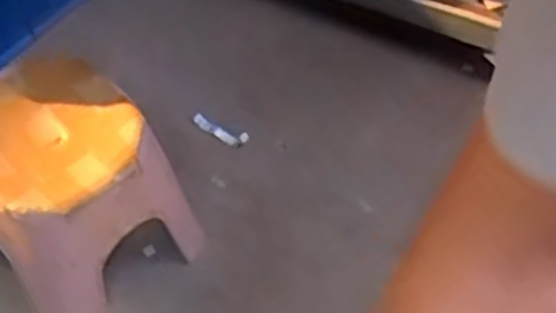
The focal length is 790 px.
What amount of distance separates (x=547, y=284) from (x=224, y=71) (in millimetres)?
1403

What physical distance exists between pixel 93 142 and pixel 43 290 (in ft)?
0.708

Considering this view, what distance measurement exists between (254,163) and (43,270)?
0.471 metres

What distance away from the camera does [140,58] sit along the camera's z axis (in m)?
1.621

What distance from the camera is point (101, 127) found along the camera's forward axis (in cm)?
112.2

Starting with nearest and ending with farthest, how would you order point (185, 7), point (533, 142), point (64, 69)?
point (533, 142)
point (64, 69)
point (185, 7)

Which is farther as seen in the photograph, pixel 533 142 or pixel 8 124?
pixel 8 124

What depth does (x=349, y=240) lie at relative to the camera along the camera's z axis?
51.96 inches

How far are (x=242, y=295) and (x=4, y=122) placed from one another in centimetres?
44.5

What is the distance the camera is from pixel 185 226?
3.993 feet

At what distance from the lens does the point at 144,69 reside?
162.6cm

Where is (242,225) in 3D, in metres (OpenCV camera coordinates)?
(-0.061, 0.117, 1.338)

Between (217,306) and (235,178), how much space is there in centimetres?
25.9

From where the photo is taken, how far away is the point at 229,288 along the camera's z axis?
123.7 centimetres

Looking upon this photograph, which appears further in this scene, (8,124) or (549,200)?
(8,124)

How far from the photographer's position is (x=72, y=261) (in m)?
1.069

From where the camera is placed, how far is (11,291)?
4.052 ft

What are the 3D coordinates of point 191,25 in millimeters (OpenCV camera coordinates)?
(-181, -272, 1636)

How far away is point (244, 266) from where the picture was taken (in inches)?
50.05

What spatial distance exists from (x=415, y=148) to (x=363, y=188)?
4.52 inches

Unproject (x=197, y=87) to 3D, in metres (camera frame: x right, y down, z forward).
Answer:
(-0.170, -0.146, 1.672)

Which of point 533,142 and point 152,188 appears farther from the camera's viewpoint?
point 152,188

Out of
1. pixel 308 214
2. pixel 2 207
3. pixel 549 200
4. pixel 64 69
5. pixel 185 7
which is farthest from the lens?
pixel 185 7
